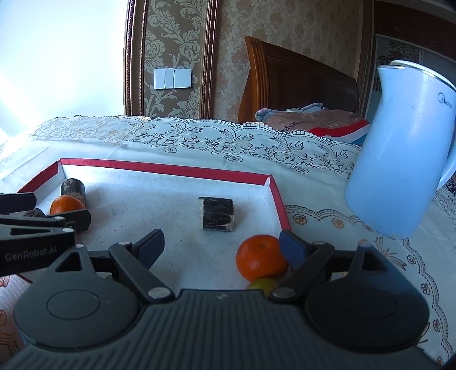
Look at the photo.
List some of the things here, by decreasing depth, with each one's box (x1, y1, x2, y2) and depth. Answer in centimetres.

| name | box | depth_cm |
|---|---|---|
| folded blanket | [256, 103, 370, 145] | 117.6 |
| wooden bed headboard | [238, 36, 359, 122] | 110.4 |
| white light switch | [173, 68, 192, 88] | 84.5 |
| white light switch | [165, 68, 174, 89] | 79.9 |
| white light switch | [154, 69, 165, 90] | 77.8 |
| white red-edged tray | [20, 159, 290, 294] | 24.4 |
| black cylindrical chunk | [61, 178, 86, 206] | 20.7 |
| green fruit | [247, 278, 278, 296] | 13.4 |

